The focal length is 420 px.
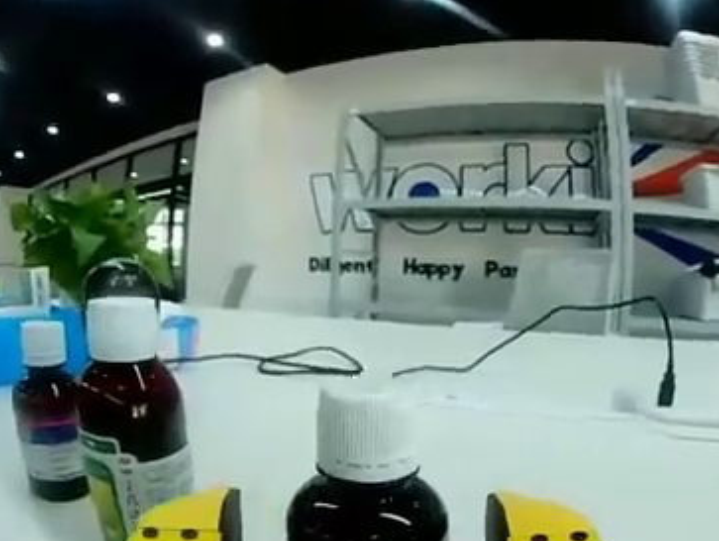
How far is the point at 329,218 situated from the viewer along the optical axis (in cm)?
303.4

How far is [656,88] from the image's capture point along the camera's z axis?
200.5cm

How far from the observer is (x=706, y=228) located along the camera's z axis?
69.67 inches

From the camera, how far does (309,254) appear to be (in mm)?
3103

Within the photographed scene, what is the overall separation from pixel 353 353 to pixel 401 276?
217.6 centimetres

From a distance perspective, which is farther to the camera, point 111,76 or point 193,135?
point 193,135

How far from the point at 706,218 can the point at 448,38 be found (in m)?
2.121

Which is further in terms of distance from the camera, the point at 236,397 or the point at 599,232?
the point at 599,232

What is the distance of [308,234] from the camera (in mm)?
3117

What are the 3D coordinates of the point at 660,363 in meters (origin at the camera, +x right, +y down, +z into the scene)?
(0.460, 0.136, 0.511)

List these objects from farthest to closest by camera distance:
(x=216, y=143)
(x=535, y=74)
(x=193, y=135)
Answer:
(x=193, y=135) > (x=216, y=143) > (x=535, y=74)

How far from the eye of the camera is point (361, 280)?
9.471ft

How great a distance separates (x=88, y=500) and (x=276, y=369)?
0.353 m

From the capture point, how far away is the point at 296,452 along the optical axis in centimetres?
27.7

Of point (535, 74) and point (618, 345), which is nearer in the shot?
point (618, 345)

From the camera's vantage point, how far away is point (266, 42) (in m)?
3.056

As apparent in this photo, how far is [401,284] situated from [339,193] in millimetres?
791

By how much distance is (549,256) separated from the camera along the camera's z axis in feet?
5.547

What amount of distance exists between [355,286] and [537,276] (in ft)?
4.737

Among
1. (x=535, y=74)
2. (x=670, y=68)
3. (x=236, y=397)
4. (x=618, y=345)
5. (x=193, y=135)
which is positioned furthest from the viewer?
(x=193, y=135)

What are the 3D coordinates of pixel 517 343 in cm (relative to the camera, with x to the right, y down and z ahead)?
(29.2, 13.4, 72.9)

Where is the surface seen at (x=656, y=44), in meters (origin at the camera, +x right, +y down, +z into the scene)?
(2.002, -1.607, 2.036)

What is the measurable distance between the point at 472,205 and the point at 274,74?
2.186 m
